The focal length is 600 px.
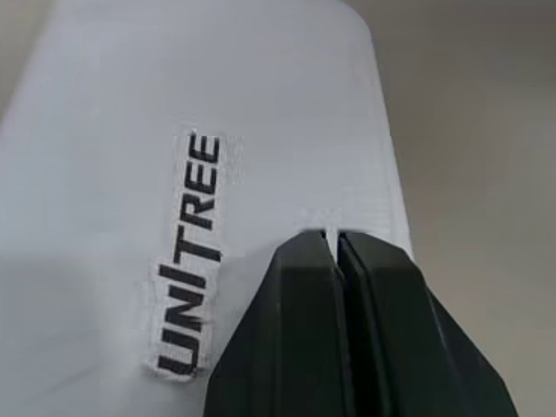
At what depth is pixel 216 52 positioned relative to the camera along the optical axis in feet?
0.450

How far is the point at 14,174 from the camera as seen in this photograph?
0.365 feet

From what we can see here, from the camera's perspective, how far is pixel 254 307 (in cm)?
7.3

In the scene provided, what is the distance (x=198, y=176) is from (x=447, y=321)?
6.1 cm

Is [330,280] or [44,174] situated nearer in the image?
[330,280]

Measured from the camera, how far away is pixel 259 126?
0.410 ft

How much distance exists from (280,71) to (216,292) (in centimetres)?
5.9

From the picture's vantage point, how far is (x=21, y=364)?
0.089 m

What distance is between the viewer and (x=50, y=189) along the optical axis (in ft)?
0.359

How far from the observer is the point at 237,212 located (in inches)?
4.38

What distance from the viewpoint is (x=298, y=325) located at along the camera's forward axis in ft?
0.221

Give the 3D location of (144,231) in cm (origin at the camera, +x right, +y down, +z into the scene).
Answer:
(-2.4, 0.4, 10.6)

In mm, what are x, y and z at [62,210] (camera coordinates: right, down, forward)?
(-38, 0, 107)

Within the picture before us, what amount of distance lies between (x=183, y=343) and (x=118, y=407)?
0.013m

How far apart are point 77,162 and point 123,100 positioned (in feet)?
0.061

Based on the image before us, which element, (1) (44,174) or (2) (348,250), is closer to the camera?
(2) (348,250)

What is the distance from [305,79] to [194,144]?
0.105 feet

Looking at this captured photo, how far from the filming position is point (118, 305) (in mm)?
96

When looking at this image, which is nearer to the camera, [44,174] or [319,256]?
[319,256]

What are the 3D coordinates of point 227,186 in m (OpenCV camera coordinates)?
(-0.010, -0.004, 0.115)
